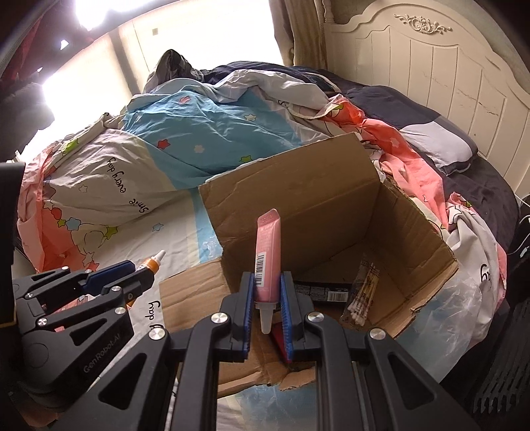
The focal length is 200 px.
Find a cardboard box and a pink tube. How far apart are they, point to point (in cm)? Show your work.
Cardboard box: at (335, 208), depth ≈ 25.6 cm
Pink tube: at (267, 241), depth ≈ 12.2 cm
Offset in the image plane ≈ 9.6 cm
Depth offset = 25.6 - 12.2 = 13.4 cm
Distance = √(offset in the image plane² + depth offset²) = √(9.6² + 13.4²) = 16.5 cm
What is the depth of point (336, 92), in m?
0.807
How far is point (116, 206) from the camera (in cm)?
46.5
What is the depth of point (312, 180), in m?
0.242
